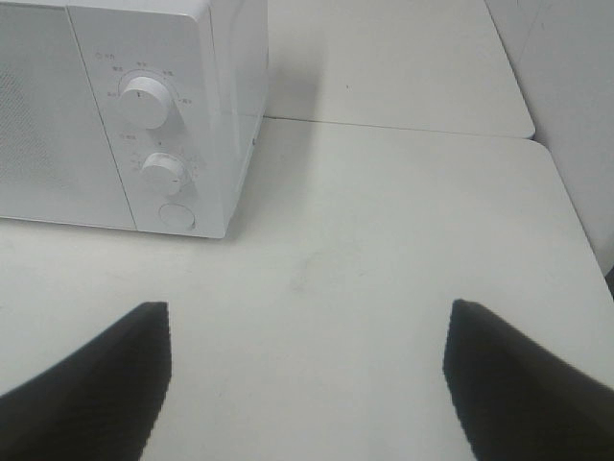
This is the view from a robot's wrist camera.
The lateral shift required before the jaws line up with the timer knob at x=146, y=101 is eleven centimetres to the left.
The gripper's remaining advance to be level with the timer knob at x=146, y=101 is twenty-seven centimetres.
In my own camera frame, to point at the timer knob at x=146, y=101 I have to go up.
